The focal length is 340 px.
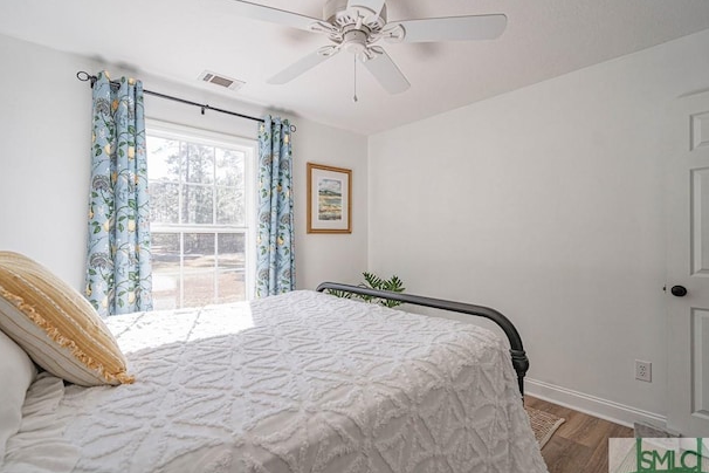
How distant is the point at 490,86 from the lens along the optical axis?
2.71m

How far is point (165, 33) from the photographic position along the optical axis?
202 centimetres

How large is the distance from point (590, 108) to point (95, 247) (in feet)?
11.6

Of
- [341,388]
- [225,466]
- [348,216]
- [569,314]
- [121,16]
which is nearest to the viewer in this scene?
[225,466]

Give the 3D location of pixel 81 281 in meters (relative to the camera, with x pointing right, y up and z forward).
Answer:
(-1.82, -0.30, 2.25)

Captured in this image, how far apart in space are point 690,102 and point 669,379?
5.39 ft

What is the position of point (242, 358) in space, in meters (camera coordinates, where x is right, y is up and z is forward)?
(-0.40, -0.43, 1.19)

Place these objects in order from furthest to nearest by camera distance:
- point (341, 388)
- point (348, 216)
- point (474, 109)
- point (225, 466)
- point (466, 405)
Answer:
point (348, 216) → point (474, 109) → point (466, 405) → point (341, 388) → point (225, 466)

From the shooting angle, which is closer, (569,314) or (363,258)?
(569,314)

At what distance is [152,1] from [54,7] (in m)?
0.56

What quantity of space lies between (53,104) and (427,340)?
269cm

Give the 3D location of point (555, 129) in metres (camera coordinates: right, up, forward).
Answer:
(1.53, 0.82, 2.58)

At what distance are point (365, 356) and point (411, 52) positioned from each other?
1939 mm

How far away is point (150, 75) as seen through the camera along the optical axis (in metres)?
2.54

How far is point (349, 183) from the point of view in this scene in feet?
12.7

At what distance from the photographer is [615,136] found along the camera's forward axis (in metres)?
2.30

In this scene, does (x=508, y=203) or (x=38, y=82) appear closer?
(x=38, y=82)

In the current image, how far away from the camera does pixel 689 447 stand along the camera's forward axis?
6.28 ft

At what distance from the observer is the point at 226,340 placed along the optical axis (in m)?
1.40

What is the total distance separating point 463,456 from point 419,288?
2398mm

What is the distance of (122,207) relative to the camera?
7.58 ft

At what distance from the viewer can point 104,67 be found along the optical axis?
92.9 inches
